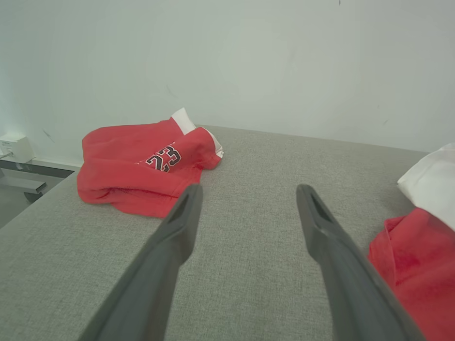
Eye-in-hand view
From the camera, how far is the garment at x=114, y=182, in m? 0.243 m
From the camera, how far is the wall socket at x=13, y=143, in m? 0.743 m
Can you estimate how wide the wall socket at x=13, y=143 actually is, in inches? 3.6 in
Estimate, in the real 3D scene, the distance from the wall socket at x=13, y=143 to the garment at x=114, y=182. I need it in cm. 81.2 cm
